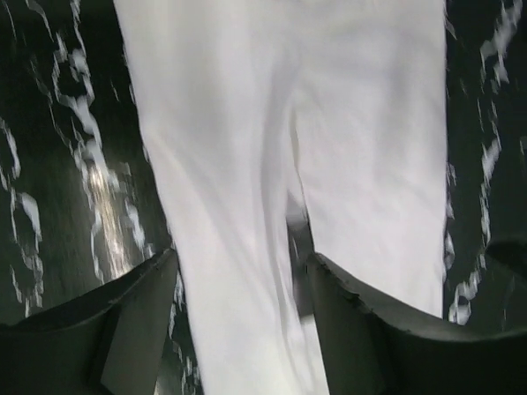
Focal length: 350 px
The arm's lateral step to align the jaws with the tee at x=315, y=131 is 5.3 cm to the right.
In the gripper's forward direction, the gap from the tips to the tee at x=315, y=131 measures 13.2 cm.
